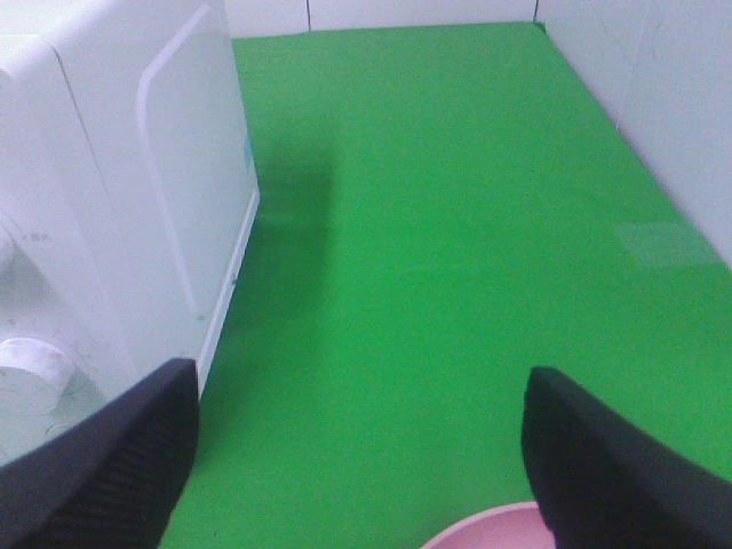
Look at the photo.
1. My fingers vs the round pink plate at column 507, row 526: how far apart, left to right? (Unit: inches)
right: 2.9
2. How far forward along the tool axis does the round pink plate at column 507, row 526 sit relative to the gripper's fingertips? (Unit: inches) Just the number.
4.7
